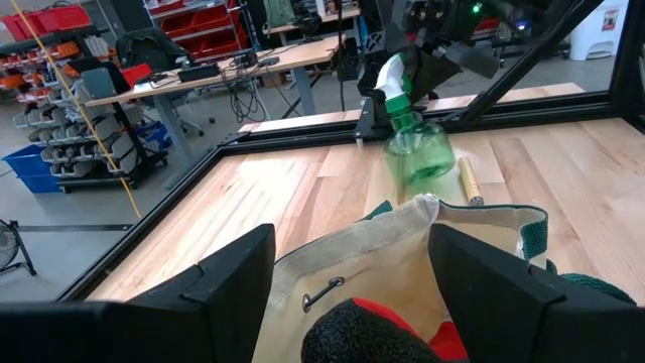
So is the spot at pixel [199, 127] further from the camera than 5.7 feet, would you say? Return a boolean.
true
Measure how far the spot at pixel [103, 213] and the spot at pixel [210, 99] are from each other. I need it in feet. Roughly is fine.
8 feet
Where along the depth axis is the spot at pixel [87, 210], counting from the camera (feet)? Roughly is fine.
8 feet
